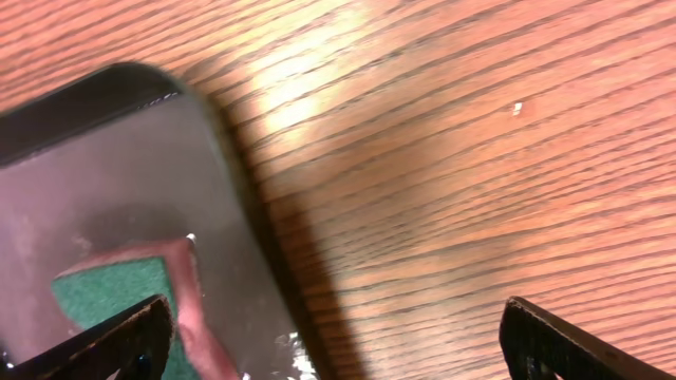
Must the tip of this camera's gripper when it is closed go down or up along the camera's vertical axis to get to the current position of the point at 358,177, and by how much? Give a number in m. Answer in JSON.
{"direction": "up", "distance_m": 0.040}

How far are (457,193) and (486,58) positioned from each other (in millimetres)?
62

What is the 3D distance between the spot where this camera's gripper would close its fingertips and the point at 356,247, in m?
0.080

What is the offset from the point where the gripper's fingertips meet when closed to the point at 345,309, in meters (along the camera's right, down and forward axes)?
(0.006, 0.030, 0.087)

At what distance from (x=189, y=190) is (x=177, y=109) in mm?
39

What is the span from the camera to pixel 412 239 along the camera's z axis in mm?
171

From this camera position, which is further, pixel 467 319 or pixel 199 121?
pixel 467 319

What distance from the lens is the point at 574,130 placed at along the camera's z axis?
15.6cm

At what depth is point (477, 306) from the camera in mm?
178

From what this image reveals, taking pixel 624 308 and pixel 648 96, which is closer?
pixel 648 96

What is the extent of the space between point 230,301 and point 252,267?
0.93 inches

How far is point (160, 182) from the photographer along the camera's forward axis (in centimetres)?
16.7

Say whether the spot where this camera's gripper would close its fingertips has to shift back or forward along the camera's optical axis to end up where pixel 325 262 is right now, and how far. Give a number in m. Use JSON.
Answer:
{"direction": "forward", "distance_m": 0.081}

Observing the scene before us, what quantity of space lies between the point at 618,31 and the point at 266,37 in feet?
0.501

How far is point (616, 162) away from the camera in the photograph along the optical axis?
6.24 inches

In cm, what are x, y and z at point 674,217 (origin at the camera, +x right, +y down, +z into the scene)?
(16.3, 1.4, 16.3)

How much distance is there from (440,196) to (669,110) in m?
0.107

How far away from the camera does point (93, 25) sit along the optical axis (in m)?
0.155

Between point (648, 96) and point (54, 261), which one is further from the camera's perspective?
point (54, 261)

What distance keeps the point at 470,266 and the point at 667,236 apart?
0.094 m

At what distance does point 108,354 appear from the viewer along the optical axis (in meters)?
0.069

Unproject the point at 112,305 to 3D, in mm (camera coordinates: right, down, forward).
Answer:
(-99, 52, 150)

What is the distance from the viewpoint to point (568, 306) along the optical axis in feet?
0.576

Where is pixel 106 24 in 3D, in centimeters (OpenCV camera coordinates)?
(-10.4, -7.5, 15.5)

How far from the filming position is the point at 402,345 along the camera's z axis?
0.185 m
